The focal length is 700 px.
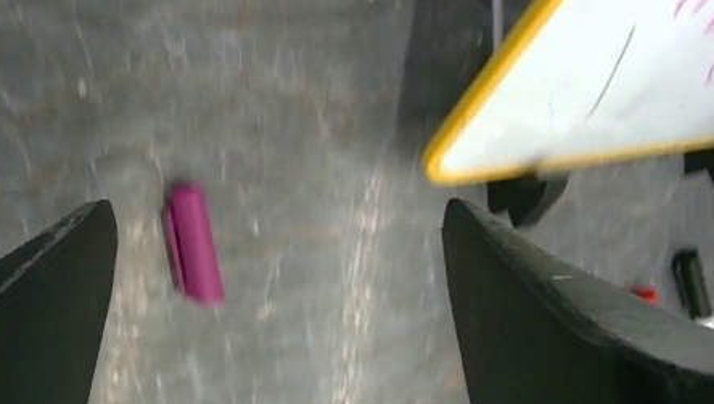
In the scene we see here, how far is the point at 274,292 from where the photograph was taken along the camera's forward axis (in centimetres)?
26.9

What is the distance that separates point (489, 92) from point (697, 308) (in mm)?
246

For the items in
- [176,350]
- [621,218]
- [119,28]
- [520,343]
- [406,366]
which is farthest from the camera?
[621,218]

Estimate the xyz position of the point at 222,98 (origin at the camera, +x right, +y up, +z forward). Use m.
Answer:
(-0.049, 0.037, 0.247)

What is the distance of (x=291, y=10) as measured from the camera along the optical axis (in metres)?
0.258

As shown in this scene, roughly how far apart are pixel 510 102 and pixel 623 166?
156 millimetres

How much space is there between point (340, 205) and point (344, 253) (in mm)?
20

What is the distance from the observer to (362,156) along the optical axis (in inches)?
11.20

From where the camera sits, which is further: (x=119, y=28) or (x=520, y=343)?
(x=119, y=28)

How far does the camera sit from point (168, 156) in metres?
0.238

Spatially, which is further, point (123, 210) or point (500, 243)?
point (123, 210)

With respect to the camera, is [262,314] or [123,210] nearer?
[123,210]

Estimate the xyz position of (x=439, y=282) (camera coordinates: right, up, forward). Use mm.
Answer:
(35, -34, 315)

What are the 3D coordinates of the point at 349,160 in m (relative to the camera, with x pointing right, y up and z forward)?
(-0.003, 0.017, 0.281)

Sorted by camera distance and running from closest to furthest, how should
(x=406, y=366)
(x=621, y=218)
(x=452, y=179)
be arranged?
(x=452, y=179) < (x=406, y=366) < (x=621, y=218)

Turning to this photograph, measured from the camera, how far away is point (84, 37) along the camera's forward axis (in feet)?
0.712

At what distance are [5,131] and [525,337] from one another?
6.83 inches

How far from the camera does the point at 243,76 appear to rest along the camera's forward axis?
0.251 meters

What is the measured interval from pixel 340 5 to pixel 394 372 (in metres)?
0.155

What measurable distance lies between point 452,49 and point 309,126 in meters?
0.079

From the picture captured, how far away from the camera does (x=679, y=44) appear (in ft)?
0.870

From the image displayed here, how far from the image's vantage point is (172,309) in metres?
0.247

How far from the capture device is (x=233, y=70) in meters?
0.248
